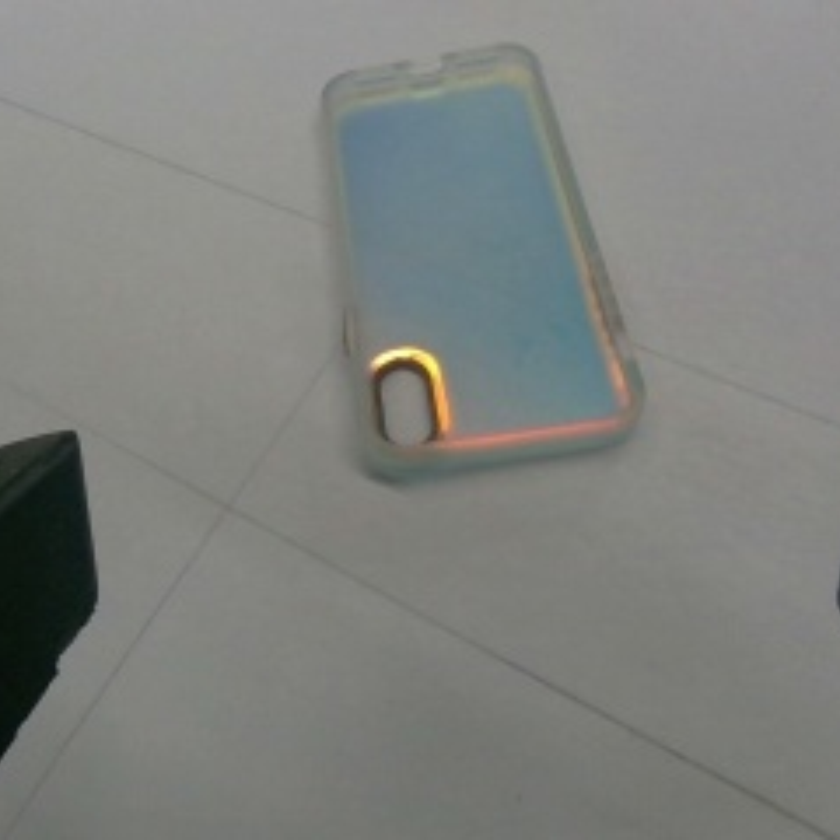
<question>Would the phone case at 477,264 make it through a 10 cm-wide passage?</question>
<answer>yes</answer>
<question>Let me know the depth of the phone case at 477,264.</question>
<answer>Roughly 9.0 in.</answer>
